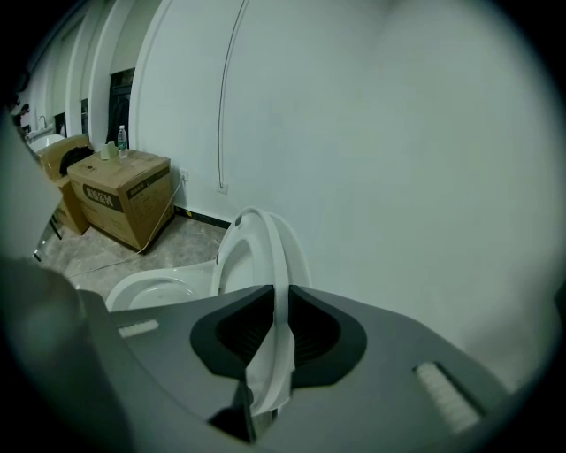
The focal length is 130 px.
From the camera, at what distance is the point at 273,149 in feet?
2.625

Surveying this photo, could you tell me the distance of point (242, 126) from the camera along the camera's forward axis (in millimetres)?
704

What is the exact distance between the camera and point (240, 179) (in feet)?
3.030

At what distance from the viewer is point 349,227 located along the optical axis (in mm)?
406

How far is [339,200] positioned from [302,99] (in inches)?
25.58

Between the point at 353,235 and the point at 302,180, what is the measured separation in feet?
2.137

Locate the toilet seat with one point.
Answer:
(265, 253)

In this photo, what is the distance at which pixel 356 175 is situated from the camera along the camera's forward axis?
42.6cm

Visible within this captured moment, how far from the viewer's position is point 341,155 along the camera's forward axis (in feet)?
1.821

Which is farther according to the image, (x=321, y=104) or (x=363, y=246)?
(x=321, y=104)

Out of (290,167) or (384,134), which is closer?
(384,134)

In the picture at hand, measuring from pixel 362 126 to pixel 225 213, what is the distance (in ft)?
3.654

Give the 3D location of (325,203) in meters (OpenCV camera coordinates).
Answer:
(0.197, -0.090, 0.596)

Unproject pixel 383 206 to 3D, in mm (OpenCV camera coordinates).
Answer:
(259, -44, 298)

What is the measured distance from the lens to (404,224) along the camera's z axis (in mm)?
231

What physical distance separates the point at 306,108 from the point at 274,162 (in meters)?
0.395

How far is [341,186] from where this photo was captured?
1.657 ft

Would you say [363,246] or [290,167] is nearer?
[363,246]
